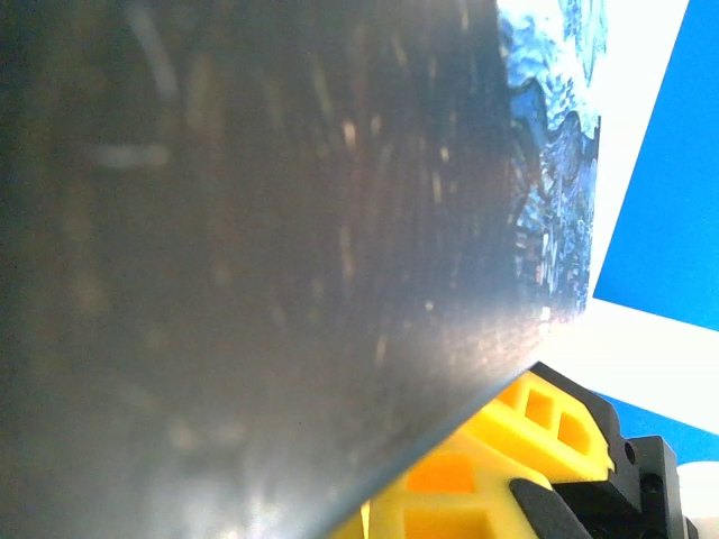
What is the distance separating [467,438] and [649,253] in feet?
1.807

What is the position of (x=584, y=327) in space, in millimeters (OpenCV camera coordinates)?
(295, 77, 577)

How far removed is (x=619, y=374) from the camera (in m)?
0.570

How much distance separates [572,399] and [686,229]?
488 mm

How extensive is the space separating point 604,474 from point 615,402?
21.76 inches

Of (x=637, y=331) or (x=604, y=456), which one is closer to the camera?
(x=604, y=456)

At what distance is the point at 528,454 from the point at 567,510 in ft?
0.211

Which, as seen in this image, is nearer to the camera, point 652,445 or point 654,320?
point 652,445

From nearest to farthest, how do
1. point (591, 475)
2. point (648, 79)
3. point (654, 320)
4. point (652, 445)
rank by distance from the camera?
point (591, 475)
point (652, 445)
point (648, 79)
point (654, 320)

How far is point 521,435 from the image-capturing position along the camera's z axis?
0.373 ft

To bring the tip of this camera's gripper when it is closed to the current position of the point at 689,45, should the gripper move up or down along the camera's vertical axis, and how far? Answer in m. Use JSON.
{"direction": "up", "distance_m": 0.268}

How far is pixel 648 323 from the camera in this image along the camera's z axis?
538 mm

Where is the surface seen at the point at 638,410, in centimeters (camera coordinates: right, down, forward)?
(36.3, 18.5, 56.9)

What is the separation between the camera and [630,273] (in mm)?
534

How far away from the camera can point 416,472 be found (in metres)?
0.066

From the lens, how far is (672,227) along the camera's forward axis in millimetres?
501

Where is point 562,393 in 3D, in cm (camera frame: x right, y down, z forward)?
(5.8, 3.6, 12.7)

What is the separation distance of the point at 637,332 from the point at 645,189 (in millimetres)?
178

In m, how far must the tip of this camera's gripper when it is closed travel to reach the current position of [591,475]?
0.067

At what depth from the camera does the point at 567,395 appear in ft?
0.419

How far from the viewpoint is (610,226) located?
1.747ft

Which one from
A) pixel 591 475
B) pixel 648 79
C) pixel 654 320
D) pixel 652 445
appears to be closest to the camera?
pixel 591 475

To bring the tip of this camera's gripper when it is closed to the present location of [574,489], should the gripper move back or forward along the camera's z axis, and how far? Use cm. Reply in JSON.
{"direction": "forward", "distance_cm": 2.7}

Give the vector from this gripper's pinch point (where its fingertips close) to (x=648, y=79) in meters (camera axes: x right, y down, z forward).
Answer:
(0.315, -0.243, 0.385)

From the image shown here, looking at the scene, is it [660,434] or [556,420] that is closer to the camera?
[556,420]

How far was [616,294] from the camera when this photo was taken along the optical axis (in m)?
0.549

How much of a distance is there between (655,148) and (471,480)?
21.86 inches
